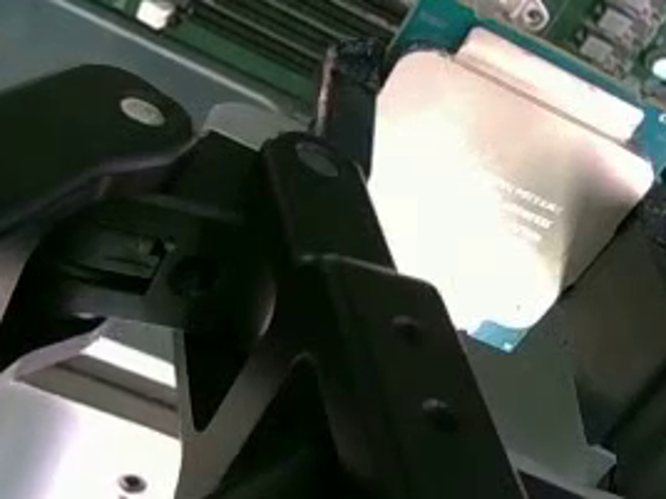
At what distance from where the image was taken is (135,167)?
0.101 meters

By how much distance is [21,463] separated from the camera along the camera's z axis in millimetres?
422

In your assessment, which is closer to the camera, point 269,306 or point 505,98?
point 269,306

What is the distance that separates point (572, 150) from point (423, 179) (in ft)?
0.075

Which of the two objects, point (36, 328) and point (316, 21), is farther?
point (316, 21)

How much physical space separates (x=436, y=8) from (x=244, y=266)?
52 millimetres

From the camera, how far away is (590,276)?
15.7cm

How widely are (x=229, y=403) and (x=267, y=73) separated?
0.238 metres

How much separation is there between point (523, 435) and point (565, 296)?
0.112 m

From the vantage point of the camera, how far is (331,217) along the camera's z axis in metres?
0.105

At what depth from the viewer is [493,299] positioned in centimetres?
16.4

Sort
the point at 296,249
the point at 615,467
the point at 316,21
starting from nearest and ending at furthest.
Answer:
1. the point at 296,249
2. the point at 615,467
3. the point at 316,21

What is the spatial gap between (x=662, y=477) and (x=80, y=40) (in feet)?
0.791

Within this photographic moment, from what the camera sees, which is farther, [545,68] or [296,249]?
[545,68]

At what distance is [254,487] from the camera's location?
0.077m

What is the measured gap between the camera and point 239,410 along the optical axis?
0.332ft

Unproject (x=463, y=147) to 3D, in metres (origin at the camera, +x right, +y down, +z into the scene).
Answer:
(0.019, -0.015, 0.145)

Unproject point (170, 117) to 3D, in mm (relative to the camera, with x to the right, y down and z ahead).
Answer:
(-18, -15, 110)

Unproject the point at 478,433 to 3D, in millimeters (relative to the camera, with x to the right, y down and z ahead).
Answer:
(12, 15, 80)

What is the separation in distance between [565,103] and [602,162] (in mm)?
11

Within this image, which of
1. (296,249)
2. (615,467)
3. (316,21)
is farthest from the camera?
(316,21)

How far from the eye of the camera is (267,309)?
104 mm

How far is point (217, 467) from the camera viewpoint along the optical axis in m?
0.103
